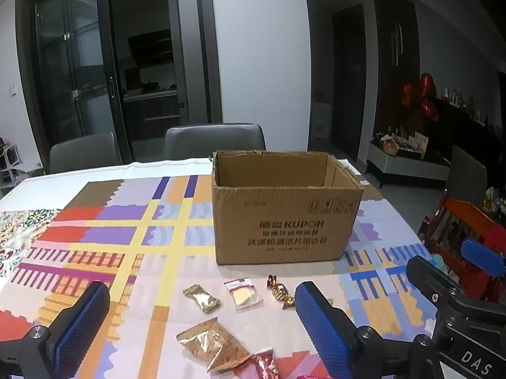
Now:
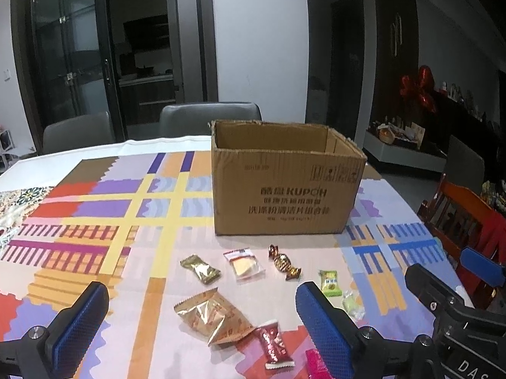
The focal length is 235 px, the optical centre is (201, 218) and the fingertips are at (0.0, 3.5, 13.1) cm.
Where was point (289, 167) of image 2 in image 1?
[287, 202]
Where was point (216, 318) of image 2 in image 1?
[215, 347]
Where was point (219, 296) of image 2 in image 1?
[218, 326]
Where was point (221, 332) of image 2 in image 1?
[219, 359]
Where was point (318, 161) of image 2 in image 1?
[314, 196]
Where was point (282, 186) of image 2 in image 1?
[280, 220]
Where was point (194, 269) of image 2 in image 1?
[196, 299]
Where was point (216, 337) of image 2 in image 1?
[214, 364]
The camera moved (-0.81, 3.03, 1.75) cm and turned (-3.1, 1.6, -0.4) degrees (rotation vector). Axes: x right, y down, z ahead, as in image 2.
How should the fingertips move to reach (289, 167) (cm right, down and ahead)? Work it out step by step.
Match in image 1: (287, 202)
Lens distortion: too large to triangulate
Depth ≈ 29.4 cm
Right of the camera ≈ 11.8 cm
Down from the camera ≈ -6.8 cm
From the fingertips = (right, down, depth) − fingertips = (11.8, -6.8, 29.4) − (0.0, 3.5, 13.1) = (11.8, -10.3, 16.3) cm
Between the fingers? no
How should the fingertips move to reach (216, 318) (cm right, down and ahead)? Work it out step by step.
Match in image 1: (215, 347)
Lens distortion: too large to triangulate
Depth ≈ 23.3 cm
Right of the camera ≈ 1.6 cm
Down from the camera ≈ 10.7 cm
From the fingertips = (right, down, depth) − fingertips = (1.6, 10.7, 23.3) − (0.0, 3.5, 13.1) = (1.6, 7.2, 10.2) cm
Between the fingers? no
